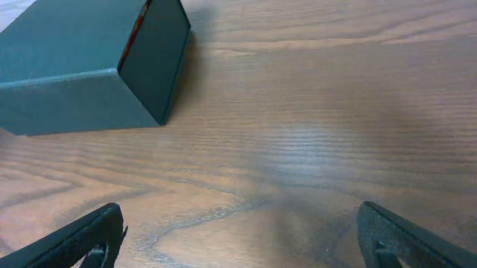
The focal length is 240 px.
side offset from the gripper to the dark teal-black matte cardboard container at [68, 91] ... 156 mm to the left.
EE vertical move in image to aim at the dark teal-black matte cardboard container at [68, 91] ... Up.
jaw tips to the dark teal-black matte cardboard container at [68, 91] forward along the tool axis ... 145 mm.
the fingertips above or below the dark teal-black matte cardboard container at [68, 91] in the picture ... Below.
